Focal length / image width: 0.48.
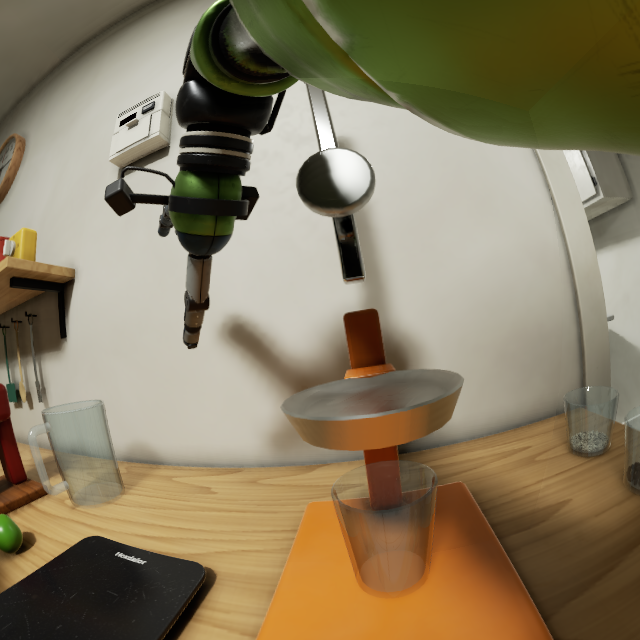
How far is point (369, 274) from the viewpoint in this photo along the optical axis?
454 millimetres

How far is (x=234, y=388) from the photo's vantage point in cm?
48.1

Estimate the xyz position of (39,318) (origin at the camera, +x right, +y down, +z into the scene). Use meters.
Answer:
(-0.726, -0.004, 0.566)

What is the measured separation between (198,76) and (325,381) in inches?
16.27

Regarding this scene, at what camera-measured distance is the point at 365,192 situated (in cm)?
24.5

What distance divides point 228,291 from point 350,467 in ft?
1.10

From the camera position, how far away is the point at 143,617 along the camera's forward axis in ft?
0.40

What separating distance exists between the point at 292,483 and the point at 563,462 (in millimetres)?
363

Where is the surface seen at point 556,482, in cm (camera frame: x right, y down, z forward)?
(25.8, 17.7, 23.3)

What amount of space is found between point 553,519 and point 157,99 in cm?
90.6

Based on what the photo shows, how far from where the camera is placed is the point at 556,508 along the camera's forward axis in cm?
19.4

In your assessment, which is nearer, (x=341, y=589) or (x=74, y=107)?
(x=341, y=589)

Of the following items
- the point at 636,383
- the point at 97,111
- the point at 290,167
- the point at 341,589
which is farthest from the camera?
the point at 636,383

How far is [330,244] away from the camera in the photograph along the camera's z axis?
0.46m

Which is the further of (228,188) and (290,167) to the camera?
(290,167)

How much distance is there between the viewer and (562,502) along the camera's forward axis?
198 mm

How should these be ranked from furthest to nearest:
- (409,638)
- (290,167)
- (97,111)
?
(97,111) > (290,167) > (409,638)

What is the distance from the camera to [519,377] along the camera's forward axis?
417mm

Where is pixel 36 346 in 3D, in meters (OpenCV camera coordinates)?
(-0.745, 0.070, 0.568)

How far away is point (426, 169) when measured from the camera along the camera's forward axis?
1.453 feet

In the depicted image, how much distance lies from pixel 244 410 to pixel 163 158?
51.7 centimetres

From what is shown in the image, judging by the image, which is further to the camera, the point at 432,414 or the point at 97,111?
the point at 97,111

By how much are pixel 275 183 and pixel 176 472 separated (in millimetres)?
527
